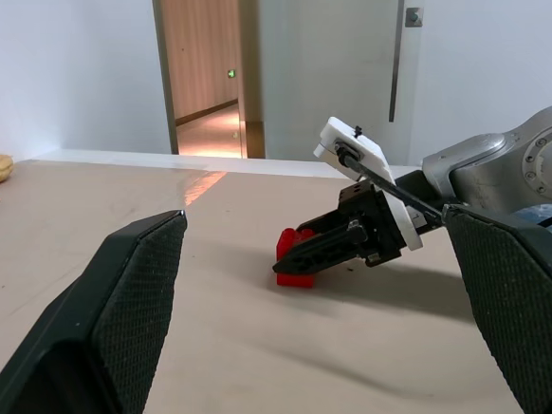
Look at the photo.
Q: Figure out whether the surface at (x=138, y=227) or the surface at (x=107, y=325) is nearer the camera.
A: Should be the surface at (x=107, y=325).
Q: I'd like the distance from the camera to the surface at (x=370, y=372). (Unit: inches)
A: Around 8.8 in.
Q: The surface at (x=219, y=190) is how far from the camera (inches)?
A: Somewhere near 21.4 in.
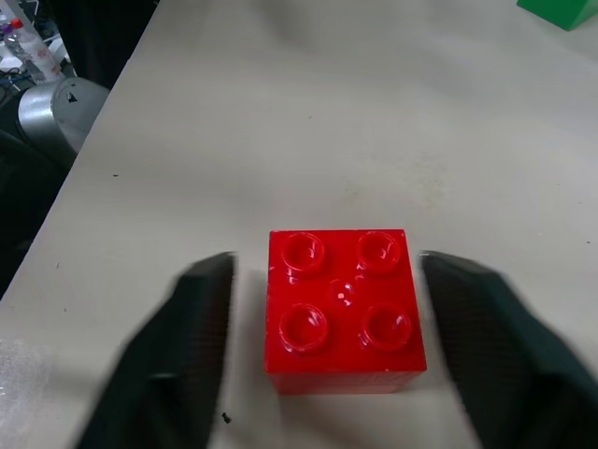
Q: Figure out whether the surface at (x=341, y=296) or the surface at (x=439, y=27) is nearer the camera.
A: Should be the surface at (x=341, y=296).
Q: I'd like the distance from the camera to the surface at (x=499, y=245). (Unit: inches)
A: Around 4.6 in.
Q: The surface at (x=421, y=228) is how far from the camera (inches)?
A: Somewhere near 4.7 in.
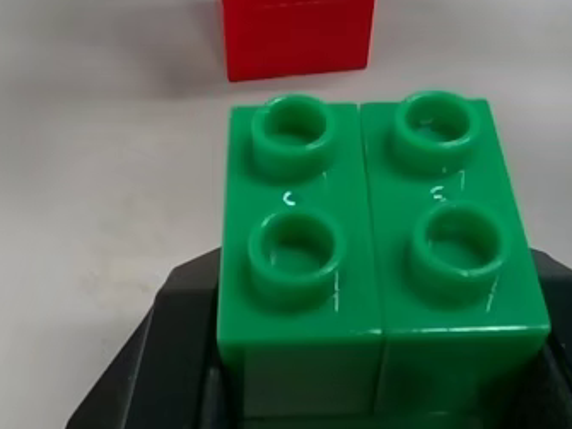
Q: Figure out whether the green cube near (x=385, y=255) or the surface at (x=43, y=269) is nearer the camera.
A: Should be the green cube near (x=385, y=255).
Q: I'd like the distance from the camera to the surface at (x=485, y=260). (Unit: inches)
A: Around 2.8 in.
Q: The surface at (x=101, y=135) is how far from the camera (inches)?
A: Somewhere near 5.2 in.
